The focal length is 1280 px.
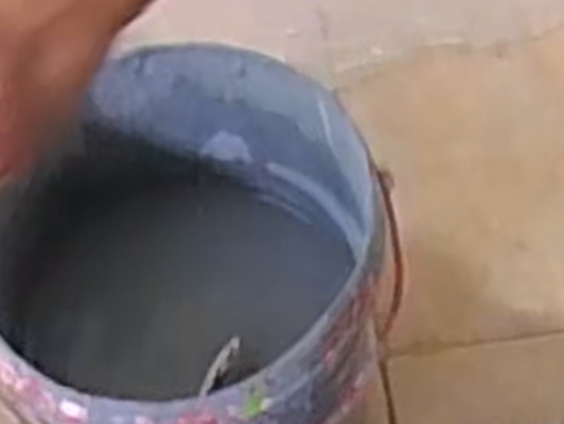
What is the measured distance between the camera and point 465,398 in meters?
0.69

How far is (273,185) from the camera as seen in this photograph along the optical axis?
2.132 feet

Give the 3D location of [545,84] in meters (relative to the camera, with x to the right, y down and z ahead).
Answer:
(0.162, -0.078, 0.773)

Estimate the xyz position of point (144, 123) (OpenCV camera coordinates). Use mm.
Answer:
(-65, -42, 611)

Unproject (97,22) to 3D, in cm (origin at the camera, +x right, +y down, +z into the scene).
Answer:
(-4.6, -4.7, 32.1)

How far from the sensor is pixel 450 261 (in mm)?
728

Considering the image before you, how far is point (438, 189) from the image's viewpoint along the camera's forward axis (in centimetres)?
75.3

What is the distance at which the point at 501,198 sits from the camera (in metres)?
0.75

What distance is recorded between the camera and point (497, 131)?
0.77 meters

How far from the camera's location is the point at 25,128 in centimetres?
31.9

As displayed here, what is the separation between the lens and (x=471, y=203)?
0.75m

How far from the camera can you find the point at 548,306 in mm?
706

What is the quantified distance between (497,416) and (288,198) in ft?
0.54
